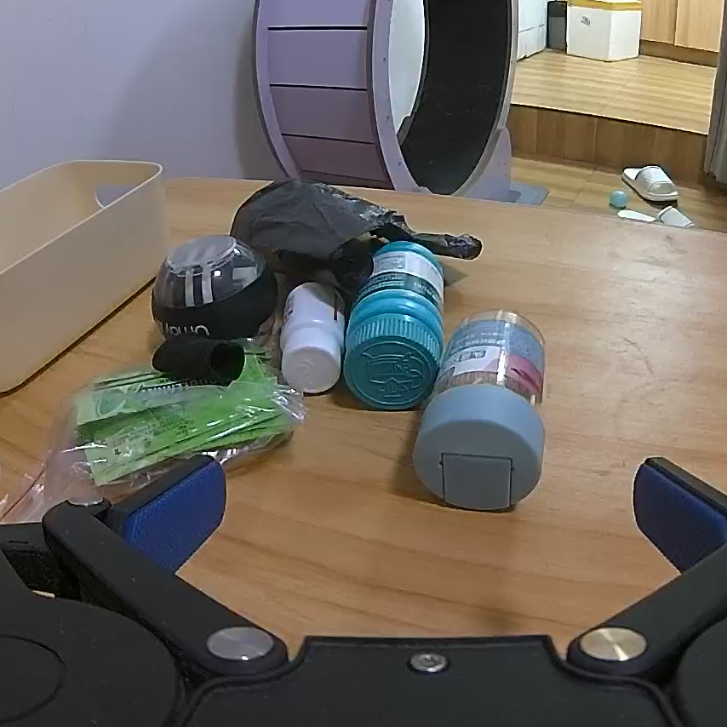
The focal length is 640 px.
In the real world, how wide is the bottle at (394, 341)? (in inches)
1.7 inches wide.
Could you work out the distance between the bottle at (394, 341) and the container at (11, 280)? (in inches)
Around 8.2 inches.
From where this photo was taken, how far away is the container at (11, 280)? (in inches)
Roughly 11.3 inches.
